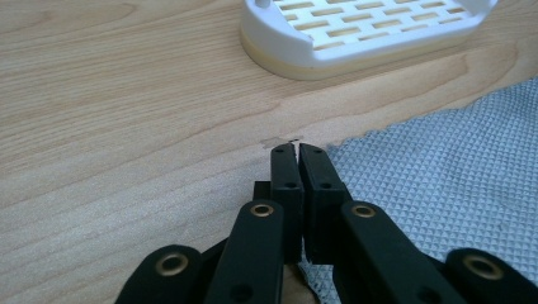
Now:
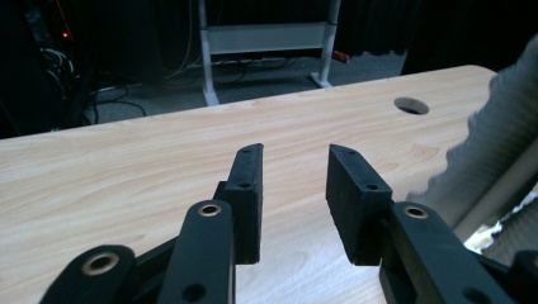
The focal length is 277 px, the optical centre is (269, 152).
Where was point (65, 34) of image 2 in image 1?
out of view
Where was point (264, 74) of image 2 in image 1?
out of view
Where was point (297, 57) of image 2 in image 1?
out of view
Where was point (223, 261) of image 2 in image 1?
on the gripper
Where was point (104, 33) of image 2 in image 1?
out of view
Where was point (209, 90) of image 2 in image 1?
out of view
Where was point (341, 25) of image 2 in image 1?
out of view
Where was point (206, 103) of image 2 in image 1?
out of view
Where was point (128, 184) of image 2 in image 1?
out of view
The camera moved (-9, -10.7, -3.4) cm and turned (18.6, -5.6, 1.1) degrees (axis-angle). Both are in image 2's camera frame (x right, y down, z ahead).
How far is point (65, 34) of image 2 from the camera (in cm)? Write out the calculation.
Same point in image 1: out of view, so can't triangulate
Depth by eye ≈ 144.7 cm
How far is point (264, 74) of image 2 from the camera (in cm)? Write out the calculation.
Same point in image 1: out of view, so can't triangulate
Depth by eye ≈ 190.3 cm
